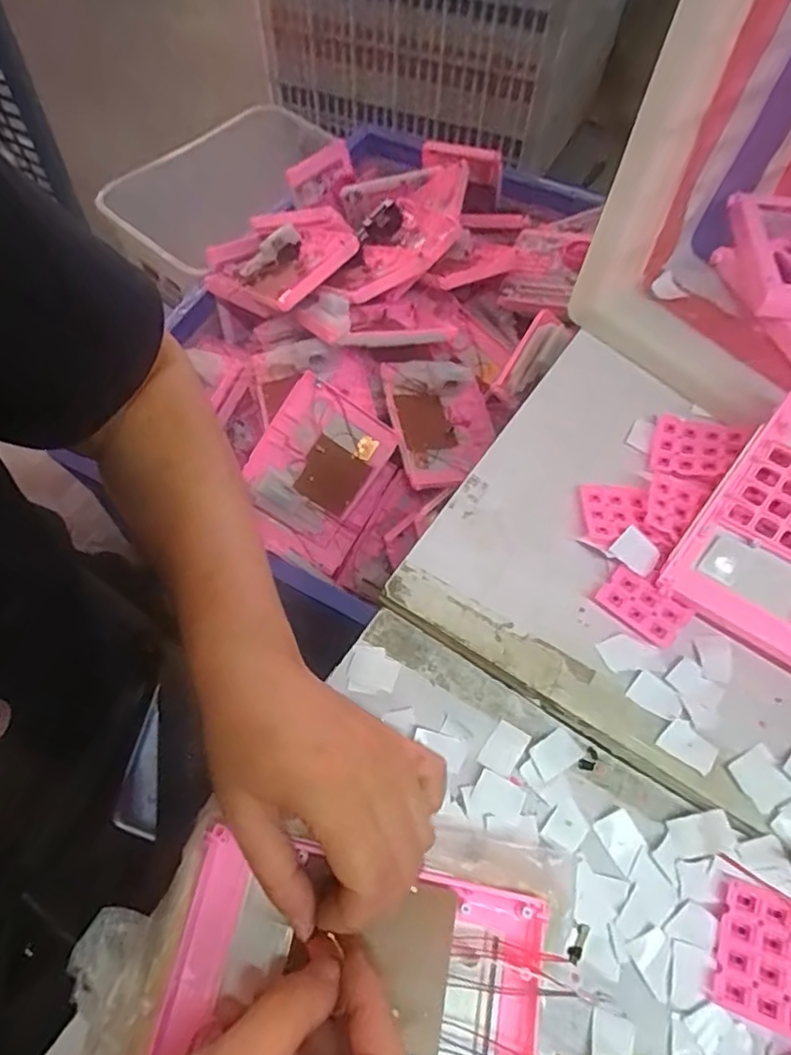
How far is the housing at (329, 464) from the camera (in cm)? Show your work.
Opposite edges: (354, 405), (278, 521)
True size ≈ 16.3 cm
Apparent size = √((354 − 278)² + (521 − 405)²) = 139 px
Focal length ≈ 620 px
Depth = focal length × true size ÷ apparent size = 620 × 16.3 ÷ 139 = 72.7 cm
